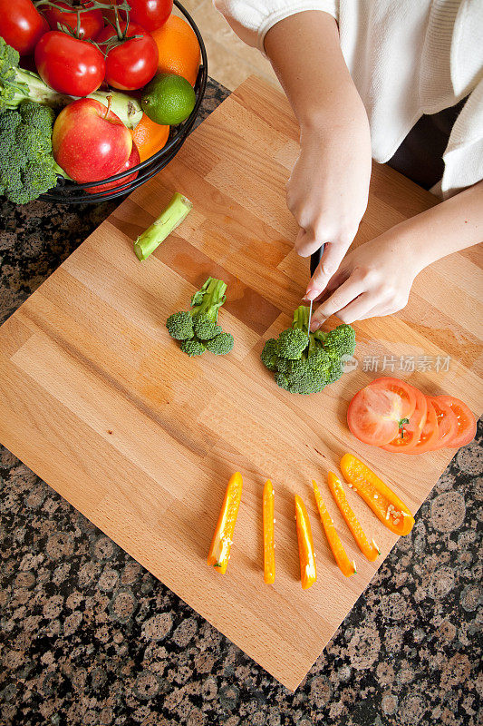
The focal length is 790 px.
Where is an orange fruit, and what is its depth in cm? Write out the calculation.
Pixel: (178, 49)
Opposite edges: (169, 15), (191, 84)
Apparent size = √((191 − 169)² + (84 − 15)²) = 72 px
True size ≈ 6.5 cm
Depth = focal length × true size / apparent size = 790 × 6.5 / 72 = 71.3 cm
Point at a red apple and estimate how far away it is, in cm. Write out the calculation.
Pixel: (90, 141)
Opposite edges: (68, 105), (111, 175)
Apparent size = √((111 − 68)² + (175 − 105)²) = 82 px
True size ≈ 6.9 cm
Depth = focal length × true size / apparent size = 790 × 6.9 / 82 = 66.5 cm
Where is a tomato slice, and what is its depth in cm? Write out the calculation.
Pixel: (381, 410)
Opposite edges: (355, 436), (407, 383)
Apparent size = √((407 − 355)² + (436 − 383)²) = 74 px
True size ≈ 6.9 cm
Depth = focal length × true size / apparent size = 790 × 6.9 / 74 = 73.7 cm
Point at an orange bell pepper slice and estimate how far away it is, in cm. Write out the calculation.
Pixel: (226, 524)
Opposite edges: (217, 570), (237, 471)
Apparent size = √((237 − 217)² + (570 − 471)²) = 101 px
True size ≈ 9.2 cm
Depth = focal length × true size / apparent size = 790 × 9.2 / 101 = 72.0 cm
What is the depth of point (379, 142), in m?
0.715
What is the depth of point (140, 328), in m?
0.758
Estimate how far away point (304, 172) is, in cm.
59.3
